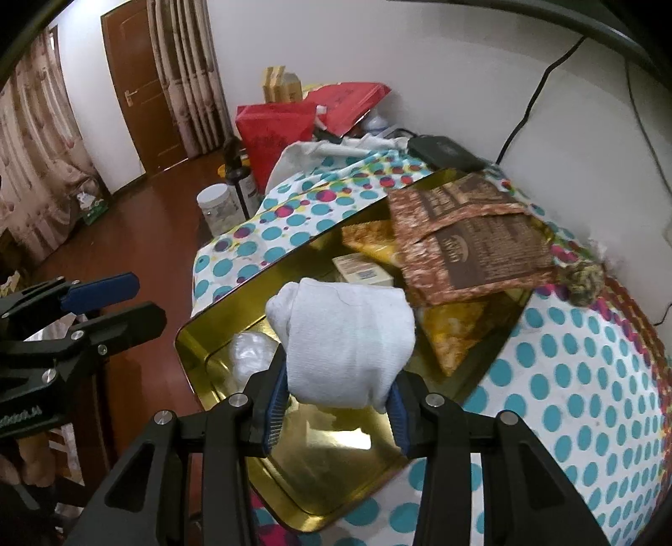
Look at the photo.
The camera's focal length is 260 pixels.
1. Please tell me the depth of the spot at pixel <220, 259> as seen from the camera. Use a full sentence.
Measured from the camera, the spot at pixel <220, 259> is 27.0 cm away.
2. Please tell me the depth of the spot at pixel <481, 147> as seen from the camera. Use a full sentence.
Measured from the camera, the spot at pixel <481, 147> is 36.1 cm away.
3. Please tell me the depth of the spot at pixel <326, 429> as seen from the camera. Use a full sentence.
Measured from the camera, the spot at pixel <326, 429> is 16.1 cm away.
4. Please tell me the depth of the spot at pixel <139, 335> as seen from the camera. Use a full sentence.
Measured from the camera, the spot at pixel <139, 335> is 9.6 cm away.
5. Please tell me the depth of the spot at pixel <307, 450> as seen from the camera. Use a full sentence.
Measured from the camera, the spot at pixel <307, 450> is 15.1 cm away.
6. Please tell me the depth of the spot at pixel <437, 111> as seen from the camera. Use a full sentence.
Measured from the camera, the spot at pixel <437, 111> is 39.5 cm away.
